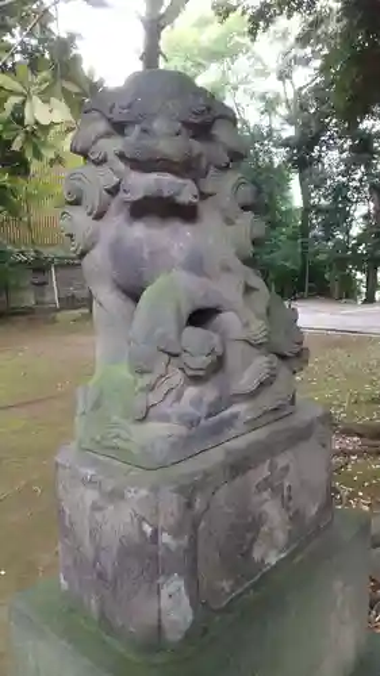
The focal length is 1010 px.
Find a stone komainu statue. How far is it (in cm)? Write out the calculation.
Location: (173, 276)
Edges: (149, 70), (195, 452)
Apparent size = √((195 - 149)² + (452 - 70)²) = 385 px
True size ≈ 85.0 cm
Depth = focal length · true size / apparent size = 1010 · 85.0 / 385 = 223.0 cm
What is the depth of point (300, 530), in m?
2.42
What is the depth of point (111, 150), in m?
2.22
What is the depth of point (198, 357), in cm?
214.4
